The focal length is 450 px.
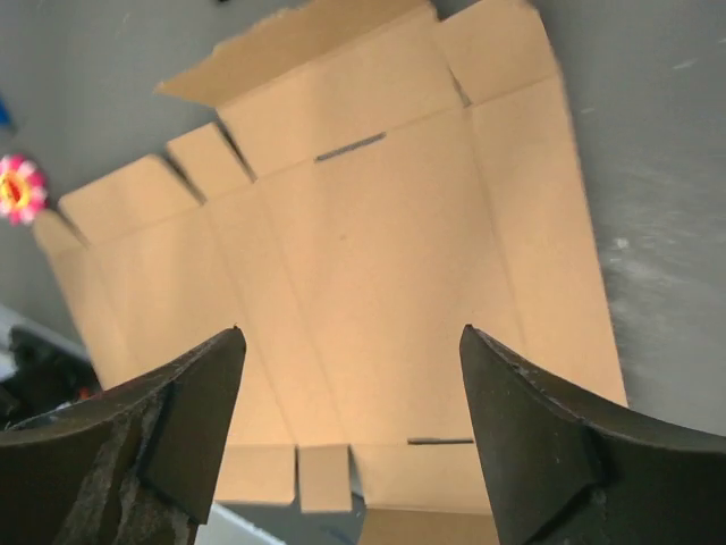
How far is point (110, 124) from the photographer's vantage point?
16.38 inches

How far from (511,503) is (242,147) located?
33.9cm

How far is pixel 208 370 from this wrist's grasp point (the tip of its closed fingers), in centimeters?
5.0

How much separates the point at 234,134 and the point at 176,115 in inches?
2.44

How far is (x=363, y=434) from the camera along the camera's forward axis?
16.26 inches

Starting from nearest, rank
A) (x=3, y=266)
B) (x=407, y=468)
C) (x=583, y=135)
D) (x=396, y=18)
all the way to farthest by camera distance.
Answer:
(x=583, y=135), (x=396, y=18), (x=407, y=468), (x=3, y=266)

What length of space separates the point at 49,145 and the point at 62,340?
0.803 ft

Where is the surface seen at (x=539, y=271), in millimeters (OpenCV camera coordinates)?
(123, -3, 309)

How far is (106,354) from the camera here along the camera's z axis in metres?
0.53

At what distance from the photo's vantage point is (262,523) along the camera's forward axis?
1.675ft

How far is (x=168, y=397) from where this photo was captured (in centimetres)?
9.1

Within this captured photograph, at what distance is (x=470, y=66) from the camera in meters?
0.29

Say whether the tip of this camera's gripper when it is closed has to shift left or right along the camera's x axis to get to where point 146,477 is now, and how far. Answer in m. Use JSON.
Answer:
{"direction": "left", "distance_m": 0.036}

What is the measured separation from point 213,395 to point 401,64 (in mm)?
263

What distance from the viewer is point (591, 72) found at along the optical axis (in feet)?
0.86

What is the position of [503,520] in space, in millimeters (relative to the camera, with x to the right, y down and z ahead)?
(34, 60, 108)

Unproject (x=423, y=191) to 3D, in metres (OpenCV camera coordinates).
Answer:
(0.044, -0.062, 0.323)

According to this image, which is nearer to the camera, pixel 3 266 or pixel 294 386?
pixel 294 386

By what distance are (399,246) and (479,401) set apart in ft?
0.73

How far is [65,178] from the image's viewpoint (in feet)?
1.52

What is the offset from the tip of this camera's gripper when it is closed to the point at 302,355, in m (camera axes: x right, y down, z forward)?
(-0.052, 0.054, 0.263)

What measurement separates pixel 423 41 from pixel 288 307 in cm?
23.8

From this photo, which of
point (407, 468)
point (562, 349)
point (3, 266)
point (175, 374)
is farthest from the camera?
point (3, 266)

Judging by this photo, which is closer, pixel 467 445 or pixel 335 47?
pixel 335 47

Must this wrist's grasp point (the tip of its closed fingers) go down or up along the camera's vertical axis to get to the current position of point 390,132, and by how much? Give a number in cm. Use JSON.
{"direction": "up", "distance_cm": 12.3}

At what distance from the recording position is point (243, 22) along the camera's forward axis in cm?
33.5

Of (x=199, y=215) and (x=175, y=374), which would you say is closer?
(x=175, y=374)
